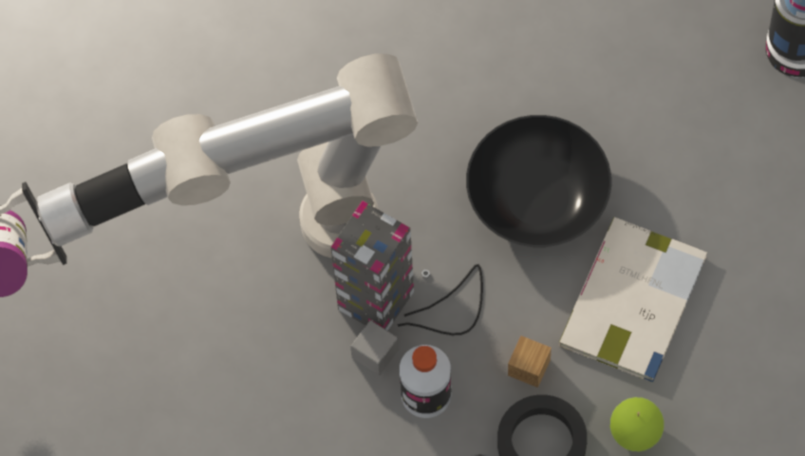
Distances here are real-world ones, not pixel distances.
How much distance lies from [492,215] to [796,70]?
0.444 m

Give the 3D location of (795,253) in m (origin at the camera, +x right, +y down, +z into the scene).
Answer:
(0.500, 0.032, 3.862)

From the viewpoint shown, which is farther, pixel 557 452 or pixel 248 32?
pixel 248 32

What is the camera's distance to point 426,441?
12.377 ft

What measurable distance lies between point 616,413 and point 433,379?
23.1cm

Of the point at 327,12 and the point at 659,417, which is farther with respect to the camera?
the point at 327,12

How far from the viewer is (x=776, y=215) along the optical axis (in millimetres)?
3884

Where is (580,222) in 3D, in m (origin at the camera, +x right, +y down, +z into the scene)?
(0.226, -0.007, 3.863)

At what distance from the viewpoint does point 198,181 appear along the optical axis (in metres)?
3.617

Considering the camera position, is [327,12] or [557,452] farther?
[327,12]

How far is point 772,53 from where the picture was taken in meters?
3.942

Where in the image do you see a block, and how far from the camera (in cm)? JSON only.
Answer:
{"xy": [374, 348], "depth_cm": 377.8}

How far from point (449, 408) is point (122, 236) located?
0.480m

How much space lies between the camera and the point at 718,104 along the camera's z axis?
3950 mm

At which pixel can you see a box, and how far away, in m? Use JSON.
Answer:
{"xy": [373, 267], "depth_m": 3.649}

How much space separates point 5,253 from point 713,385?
2.938ft

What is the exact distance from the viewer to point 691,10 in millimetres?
4006

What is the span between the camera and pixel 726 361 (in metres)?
3.805

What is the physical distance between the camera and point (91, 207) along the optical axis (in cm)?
363.8
